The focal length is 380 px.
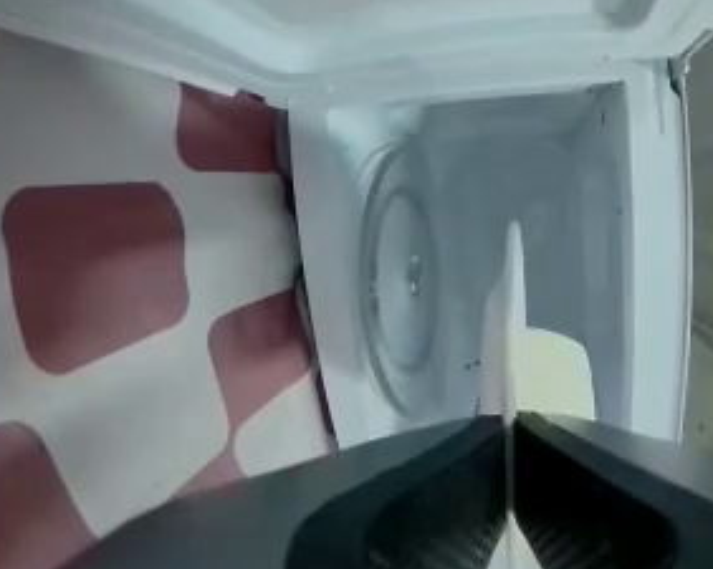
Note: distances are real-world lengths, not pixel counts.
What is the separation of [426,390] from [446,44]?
30.7cm

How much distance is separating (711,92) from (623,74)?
4.950 m

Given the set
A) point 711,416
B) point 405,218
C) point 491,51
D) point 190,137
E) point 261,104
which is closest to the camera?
point 491,51

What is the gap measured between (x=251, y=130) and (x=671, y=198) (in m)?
0.251

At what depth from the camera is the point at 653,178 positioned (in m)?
0.155

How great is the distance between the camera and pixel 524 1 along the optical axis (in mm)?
114

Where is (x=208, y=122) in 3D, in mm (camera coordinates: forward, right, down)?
(204, -84, -83)

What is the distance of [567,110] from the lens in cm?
30.7

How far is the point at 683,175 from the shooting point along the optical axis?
14.7 cm

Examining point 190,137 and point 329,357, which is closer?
point 190,137

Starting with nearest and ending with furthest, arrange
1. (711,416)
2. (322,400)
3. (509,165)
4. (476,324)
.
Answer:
(322,400) < (509,165) < (476,324) < (711,416)

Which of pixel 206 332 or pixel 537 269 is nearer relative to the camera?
pixel 206 332

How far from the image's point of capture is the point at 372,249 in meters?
0.285

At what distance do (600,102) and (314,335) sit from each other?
0.244m

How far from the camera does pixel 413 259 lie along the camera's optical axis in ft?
1.205

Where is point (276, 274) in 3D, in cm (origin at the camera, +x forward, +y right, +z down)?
(26.2, -5.2, -0.6)

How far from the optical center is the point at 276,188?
0.260 m

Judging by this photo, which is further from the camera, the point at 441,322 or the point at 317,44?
the point at 441,322

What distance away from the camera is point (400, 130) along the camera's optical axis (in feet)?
1.047

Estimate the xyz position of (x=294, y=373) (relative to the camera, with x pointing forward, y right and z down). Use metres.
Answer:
(0.275, -0.043, 0.060)

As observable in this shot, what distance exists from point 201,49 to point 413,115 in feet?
0.730

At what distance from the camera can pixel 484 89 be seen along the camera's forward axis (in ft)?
0.614

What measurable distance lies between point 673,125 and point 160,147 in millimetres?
262
